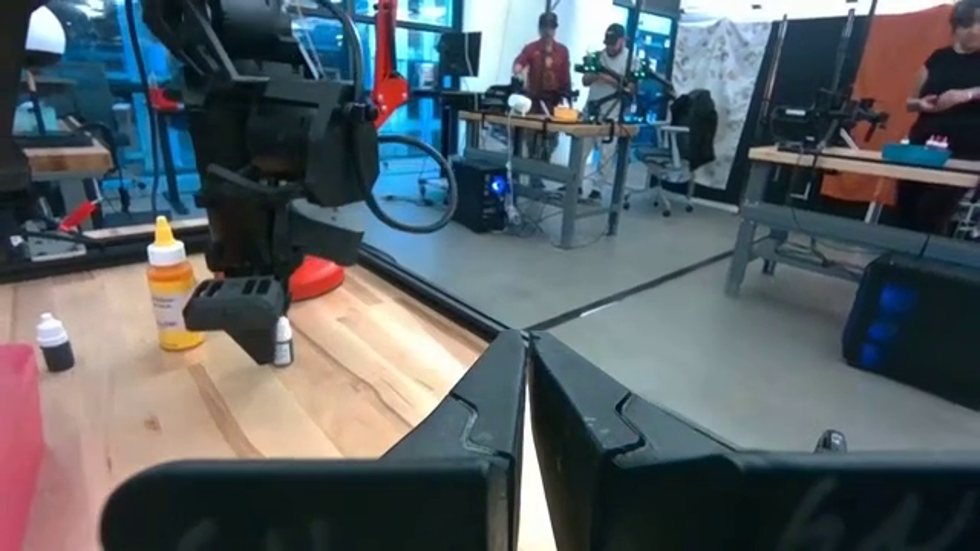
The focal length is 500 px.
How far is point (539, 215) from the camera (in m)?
3.72
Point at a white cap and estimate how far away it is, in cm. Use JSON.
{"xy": [52, 335], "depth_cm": 40.1}
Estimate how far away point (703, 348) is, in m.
2.11
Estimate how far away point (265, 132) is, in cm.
31.1
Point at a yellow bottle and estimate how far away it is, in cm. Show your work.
Pixel: (172, 280)
Edges: (159, 218), (185, 350)
Apparent span = √((185 − 159)² + (350 − 218)²) = 135 px
Real span ≈ 11.9 cm
Depth = focal length × real span ÷ apparent span = 500 × 11.9 ÷ 135 = 44.1 cm
